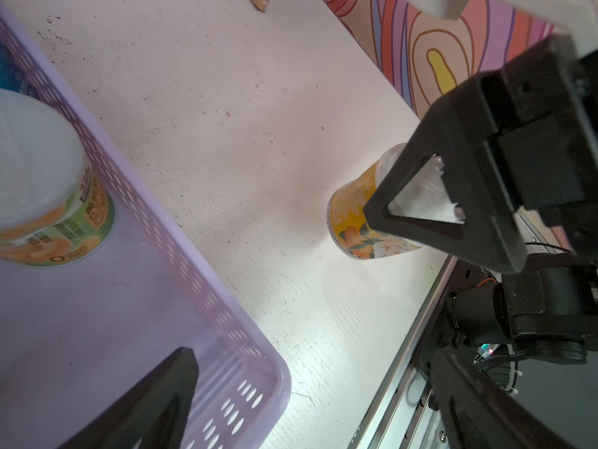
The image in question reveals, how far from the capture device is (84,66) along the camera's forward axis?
0.831ft

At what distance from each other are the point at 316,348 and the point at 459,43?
19.85 inches

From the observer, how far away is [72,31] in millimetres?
260

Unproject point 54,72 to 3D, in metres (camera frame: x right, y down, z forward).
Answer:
(-0.149, -0.087, 0.161)

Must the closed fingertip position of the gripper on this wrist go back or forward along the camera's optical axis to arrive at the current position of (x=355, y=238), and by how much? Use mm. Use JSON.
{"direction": "forward", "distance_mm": 94}

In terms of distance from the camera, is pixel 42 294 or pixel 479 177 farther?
pixel 42 294

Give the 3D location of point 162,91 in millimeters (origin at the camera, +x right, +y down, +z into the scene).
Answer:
(-144, -132, 274)

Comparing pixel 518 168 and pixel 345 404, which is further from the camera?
pixel 345 404

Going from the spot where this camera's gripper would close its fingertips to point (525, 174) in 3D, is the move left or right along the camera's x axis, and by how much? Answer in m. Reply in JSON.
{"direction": "right", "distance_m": 0.075}

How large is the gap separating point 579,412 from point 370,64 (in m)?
0.610

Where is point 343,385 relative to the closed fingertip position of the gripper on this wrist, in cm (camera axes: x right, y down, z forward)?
(3.8, 9.6, 14.6)

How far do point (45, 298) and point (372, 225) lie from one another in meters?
0.233

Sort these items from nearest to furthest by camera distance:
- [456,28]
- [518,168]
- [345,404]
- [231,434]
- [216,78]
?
[518,168]
[231,434]
[345,404]
[216,78]
[456,28]

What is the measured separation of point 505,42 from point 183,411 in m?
0.559

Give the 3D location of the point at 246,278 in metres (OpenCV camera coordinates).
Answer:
(-0.049, 0.047, 0.243)

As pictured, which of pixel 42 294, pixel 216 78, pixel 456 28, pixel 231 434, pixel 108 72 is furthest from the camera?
pixel 456 28

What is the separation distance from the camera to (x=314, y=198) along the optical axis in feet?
0.989

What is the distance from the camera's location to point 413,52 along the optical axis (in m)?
0.464

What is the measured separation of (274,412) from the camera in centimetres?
14.4

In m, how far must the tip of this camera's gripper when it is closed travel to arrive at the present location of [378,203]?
0.092

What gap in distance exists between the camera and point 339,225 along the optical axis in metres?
0.198

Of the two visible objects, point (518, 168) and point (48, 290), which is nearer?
point (518, 168)

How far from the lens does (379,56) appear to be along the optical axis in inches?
20.24

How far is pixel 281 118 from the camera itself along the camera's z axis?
12.73 inches

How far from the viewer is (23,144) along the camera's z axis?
0.457ft

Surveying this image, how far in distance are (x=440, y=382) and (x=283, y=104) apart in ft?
1.068

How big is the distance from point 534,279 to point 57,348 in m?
0.385
